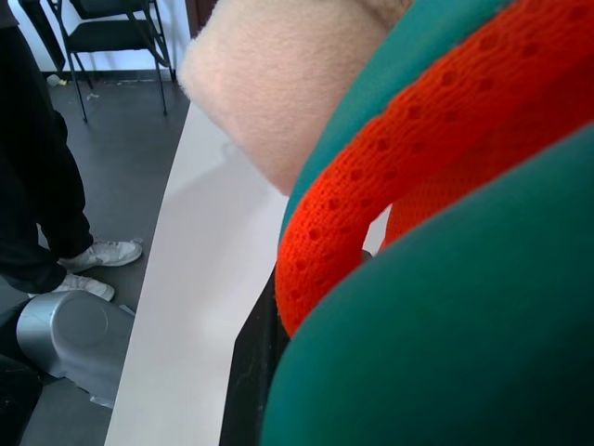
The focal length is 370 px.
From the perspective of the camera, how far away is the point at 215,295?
1.038 feet

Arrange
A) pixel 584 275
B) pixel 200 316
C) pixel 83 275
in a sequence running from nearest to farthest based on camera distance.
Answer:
pixel 584 275 → pixel 200 316 → pixel 83 275

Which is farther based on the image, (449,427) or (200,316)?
(200,316)

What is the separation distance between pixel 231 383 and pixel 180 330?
243mm

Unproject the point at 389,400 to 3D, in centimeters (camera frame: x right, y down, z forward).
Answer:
(1.6, 2.9, 6.1)

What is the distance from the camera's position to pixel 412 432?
6.0 cm

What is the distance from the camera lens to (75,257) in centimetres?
109.4

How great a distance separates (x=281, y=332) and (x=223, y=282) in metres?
0.262

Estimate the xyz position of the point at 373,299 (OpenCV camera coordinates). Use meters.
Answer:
(0.014, 0.013, 0.062)

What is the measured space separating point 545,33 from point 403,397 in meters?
0.060

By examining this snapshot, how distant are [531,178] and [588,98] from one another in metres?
0.026

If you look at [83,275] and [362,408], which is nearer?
[362,408]

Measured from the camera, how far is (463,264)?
5.9cm

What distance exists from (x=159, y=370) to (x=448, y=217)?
272 mm

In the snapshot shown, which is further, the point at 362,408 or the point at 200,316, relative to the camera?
the point at 200,316

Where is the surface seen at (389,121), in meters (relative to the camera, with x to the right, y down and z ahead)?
(0.015, -0.016, 0.058)

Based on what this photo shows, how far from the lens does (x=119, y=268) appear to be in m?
1.155

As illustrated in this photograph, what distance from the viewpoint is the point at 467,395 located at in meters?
0.060

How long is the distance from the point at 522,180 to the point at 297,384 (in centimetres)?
5.1

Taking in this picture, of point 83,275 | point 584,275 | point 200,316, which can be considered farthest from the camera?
point 83,275

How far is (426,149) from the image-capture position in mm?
60

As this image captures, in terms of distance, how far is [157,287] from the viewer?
1.061 feet

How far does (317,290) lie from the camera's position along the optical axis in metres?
0.069
